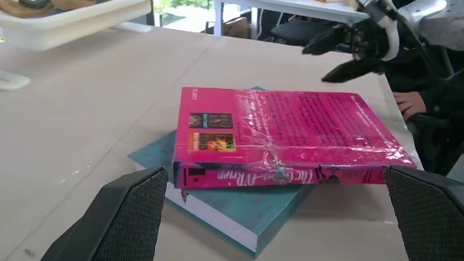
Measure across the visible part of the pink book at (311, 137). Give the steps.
True span ≈ 22.4 cm
Edge pixels: (177, 137), (393, 137)
Span in the image = 393 − 177 = 216 px
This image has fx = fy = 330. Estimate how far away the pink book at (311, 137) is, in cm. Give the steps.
Distance from the camera = focal length × true span ÷ span in the image = 330 × 22.4 ÷ 216 = 34.2 cm
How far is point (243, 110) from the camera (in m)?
0.364
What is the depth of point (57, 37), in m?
0.501
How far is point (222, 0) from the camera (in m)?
1.218
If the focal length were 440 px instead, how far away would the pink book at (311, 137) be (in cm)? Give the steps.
Distance from the camera = focal length × true span ÷ span in the image = 440 × 22.4 ÷ 216 = 45.6 cm
